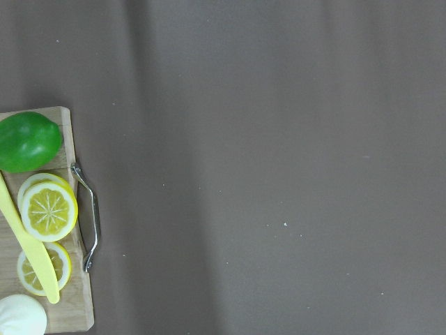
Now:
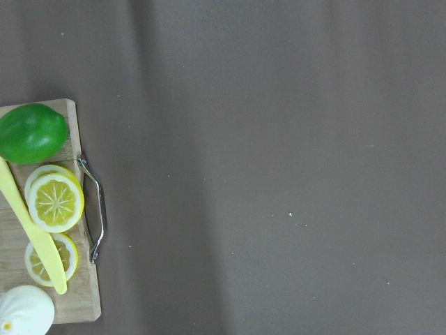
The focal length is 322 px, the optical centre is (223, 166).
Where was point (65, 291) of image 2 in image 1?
[57, 300]
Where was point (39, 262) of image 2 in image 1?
[31, 271]
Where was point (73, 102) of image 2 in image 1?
[68, 110]
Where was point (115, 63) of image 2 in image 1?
[110, 71]
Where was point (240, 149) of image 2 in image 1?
[235, 159]
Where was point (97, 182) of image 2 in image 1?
[91, 190]
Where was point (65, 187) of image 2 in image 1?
[59, 196]
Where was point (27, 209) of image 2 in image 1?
[20, 218]
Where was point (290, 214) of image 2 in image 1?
[285, 224]
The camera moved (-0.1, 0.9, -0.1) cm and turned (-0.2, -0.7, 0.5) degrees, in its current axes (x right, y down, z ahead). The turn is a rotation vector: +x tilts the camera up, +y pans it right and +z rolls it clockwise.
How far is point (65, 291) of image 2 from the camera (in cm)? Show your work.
In image 1: (57, 300)
Lens distortion: small
Without the rotation = (57, 300) rotated by (0.2, 0.7, -0.5) degrees = (63, 299)
Disparity in y = 299 - 291 = 8 px, too small to triangulate
Estimated depth ~ 33.7 cm
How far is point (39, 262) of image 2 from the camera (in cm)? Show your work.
In image 1: (31, 271)
Lens distortion: small
Without the rotation = (31, 271) rotated by (0.2, 0.7, -0.5) degrees = (37, 271)
Disparity in y = 271 - 262 = 9 px, too small to triangulate
Estimated depth ~ 33.9 cm
